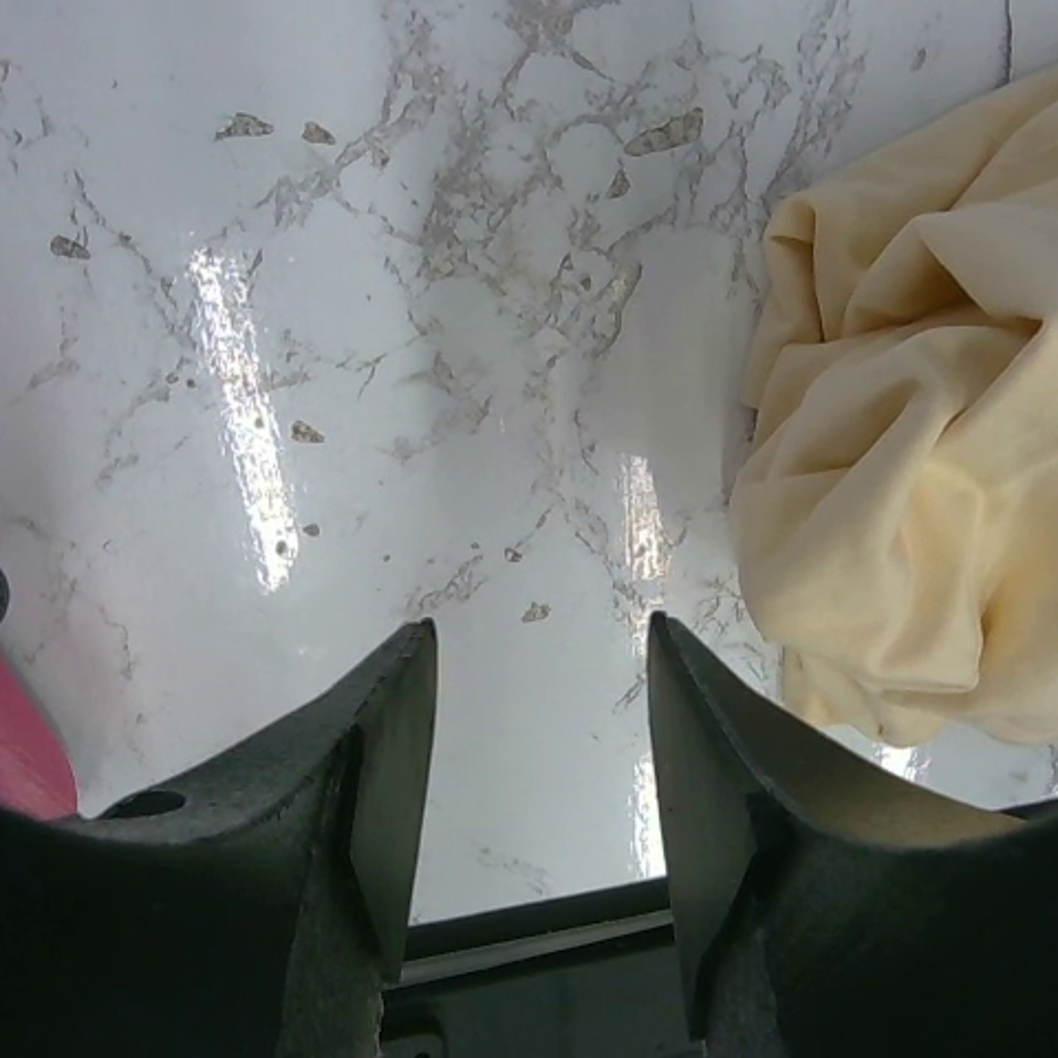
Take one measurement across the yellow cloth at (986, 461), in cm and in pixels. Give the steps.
Physical span ~ 20.2 cm
Endpoints: (986, 98), (986, 730)
Apparent span = 730 - 98 = 632 px
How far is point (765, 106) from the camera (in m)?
0.271
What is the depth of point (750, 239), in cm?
28.5
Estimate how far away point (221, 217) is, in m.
0.254
